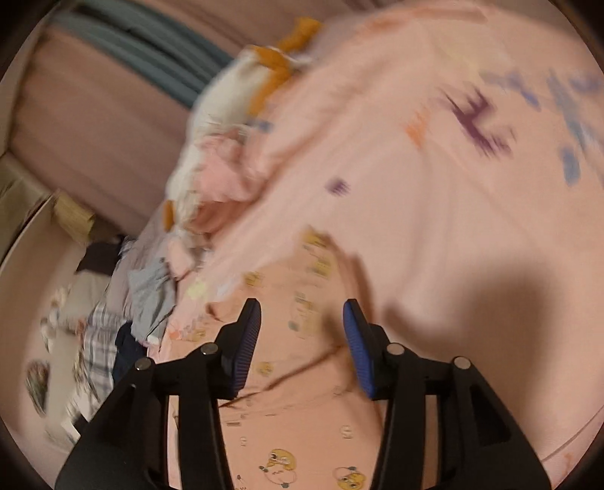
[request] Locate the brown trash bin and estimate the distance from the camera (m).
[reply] This image doesn't seem to have a brown trash bin in it.
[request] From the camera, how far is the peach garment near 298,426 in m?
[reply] 0.154 metres.
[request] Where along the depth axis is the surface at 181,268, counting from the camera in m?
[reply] 0.561 metres.
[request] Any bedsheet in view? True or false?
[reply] True.
